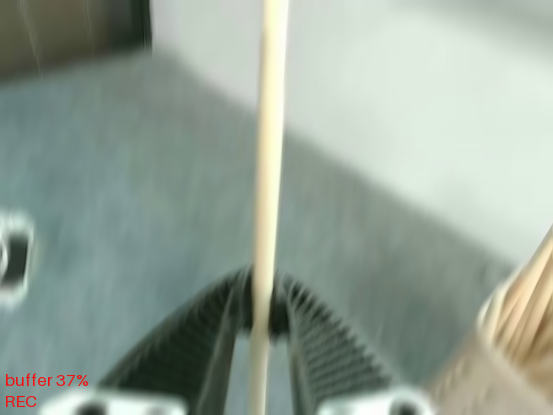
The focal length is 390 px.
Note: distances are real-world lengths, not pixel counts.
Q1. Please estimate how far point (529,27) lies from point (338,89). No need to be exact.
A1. 21 cm

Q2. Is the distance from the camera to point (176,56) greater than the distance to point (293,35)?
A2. yep

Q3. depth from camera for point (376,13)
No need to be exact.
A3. 41 cm

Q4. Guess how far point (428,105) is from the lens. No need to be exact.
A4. 43 cm

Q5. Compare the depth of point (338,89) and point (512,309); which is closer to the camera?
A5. point (512,309)

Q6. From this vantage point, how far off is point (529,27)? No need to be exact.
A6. 33 cm

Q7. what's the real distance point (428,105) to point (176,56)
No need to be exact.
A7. 46 cm

